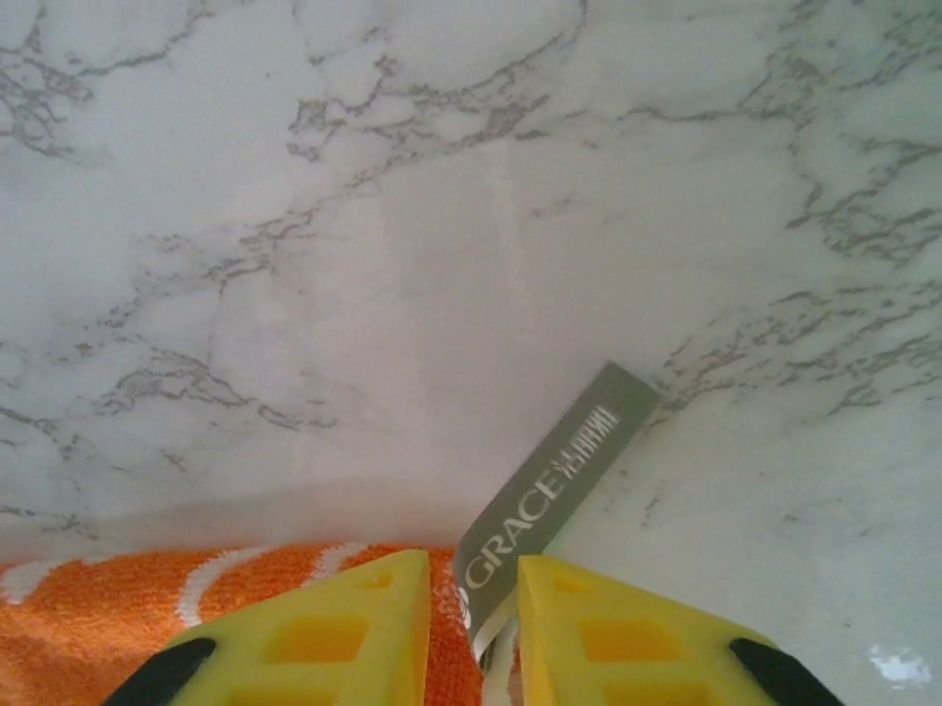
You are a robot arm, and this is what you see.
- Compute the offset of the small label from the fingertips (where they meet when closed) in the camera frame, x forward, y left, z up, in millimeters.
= (8, -10, 10)
